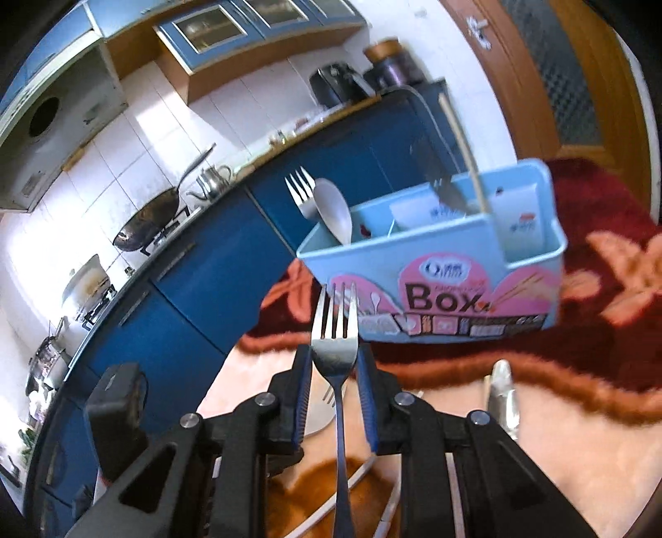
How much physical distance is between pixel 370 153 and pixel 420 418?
957 millimetres

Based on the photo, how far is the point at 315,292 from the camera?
1.147 feet

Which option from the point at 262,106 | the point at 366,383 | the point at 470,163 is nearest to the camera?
the point at 366,383

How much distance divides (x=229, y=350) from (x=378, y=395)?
2.502ft

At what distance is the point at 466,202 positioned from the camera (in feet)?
0.522

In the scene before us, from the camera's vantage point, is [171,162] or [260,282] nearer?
[260,282]

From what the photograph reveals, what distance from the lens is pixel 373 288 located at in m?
0.178

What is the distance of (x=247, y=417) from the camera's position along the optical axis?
0.067m

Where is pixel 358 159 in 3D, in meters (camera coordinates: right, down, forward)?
(0.097, -0.458, 0.828)

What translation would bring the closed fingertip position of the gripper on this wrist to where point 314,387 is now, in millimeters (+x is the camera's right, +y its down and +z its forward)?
(-18, 57, 96)

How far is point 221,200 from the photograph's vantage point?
633mm

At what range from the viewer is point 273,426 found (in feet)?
0.228

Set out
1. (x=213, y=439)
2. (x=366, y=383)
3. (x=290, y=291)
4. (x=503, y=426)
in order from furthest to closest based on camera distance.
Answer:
(x=290, y=291)
(x=503, y=426)
(x=366, y=383)
(x=213, y=439)

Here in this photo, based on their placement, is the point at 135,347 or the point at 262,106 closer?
the point at 135,347

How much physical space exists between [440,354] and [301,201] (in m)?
0.178

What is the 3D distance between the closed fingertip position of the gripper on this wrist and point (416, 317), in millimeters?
82

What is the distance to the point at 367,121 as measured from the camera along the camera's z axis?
0.805m

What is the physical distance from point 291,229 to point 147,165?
32.44 inches

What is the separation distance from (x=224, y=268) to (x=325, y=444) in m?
0.623

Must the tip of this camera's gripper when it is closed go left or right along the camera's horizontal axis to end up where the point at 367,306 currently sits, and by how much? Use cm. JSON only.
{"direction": "right", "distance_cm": 2.7}

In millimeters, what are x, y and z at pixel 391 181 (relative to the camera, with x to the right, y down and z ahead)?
(235, -419, 924)

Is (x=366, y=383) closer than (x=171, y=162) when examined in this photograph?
Yes

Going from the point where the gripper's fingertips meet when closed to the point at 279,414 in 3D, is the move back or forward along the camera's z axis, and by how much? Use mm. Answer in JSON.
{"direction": "back", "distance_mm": 55}

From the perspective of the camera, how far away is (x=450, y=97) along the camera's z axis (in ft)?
3.337

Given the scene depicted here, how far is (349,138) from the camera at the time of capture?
30.97 inches

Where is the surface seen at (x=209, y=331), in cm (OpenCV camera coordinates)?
(-37.2, 13.4, 69.9)

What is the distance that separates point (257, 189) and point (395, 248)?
0.648 m
